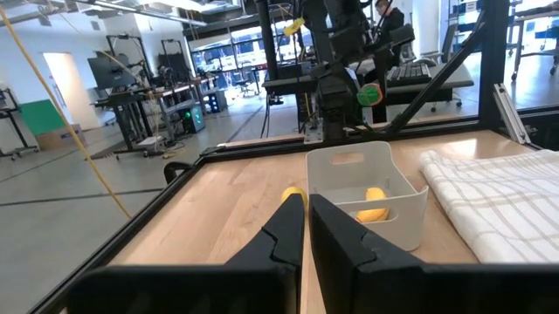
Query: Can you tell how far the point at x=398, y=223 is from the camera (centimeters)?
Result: about 31.9 centimeters
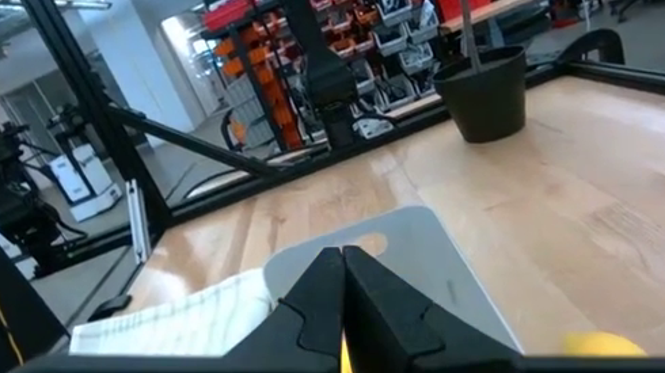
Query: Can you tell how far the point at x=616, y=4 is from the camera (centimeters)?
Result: about 423.5 centimeters
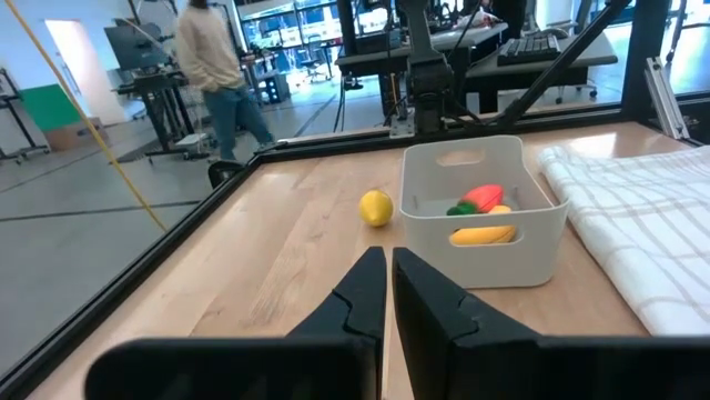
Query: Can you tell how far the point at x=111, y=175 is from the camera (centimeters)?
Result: about 415.2 centimeters
